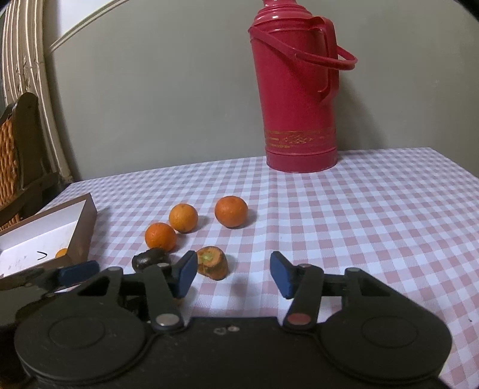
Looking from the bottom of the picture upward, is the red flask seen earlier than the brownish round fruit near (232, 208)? No.
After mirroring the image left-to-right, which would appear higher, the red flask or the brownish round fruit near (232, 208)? The red flask.
